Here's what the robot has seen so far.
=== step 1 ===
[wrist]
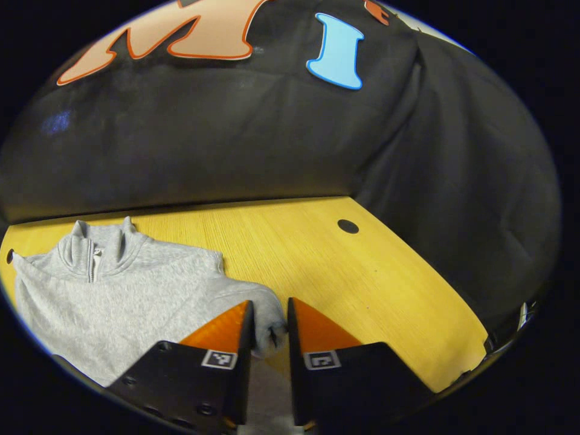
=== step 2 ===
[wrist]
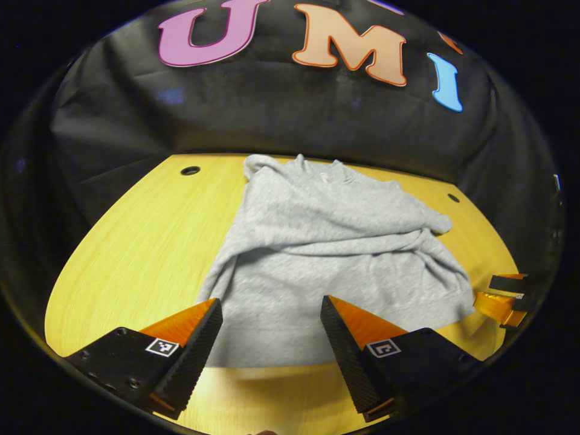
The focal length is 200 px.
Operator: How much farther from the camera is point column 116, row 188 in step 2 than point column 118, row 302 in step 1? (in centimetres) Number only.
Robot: 31.8
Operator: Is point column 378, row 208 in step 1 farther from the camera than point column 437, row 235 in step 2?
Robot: Yes.
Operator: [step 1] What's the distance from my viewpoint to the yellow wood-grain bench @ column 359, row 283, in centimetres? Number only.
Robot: 27.9
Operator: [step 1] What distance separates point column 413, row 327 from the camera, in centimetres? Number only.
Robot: 21.4
